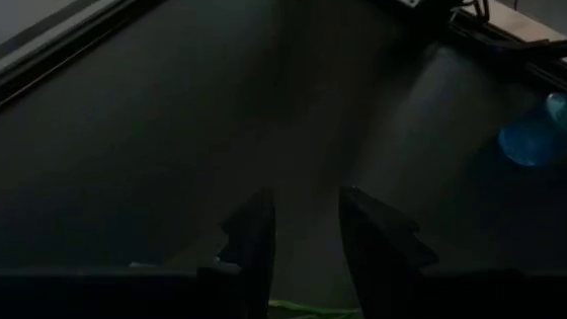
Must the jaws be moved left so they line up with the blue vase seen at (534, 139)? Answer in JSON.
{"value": false}

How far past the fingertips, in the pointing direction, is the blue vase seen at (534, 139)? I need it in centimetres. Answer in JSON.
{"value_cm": 29.8}

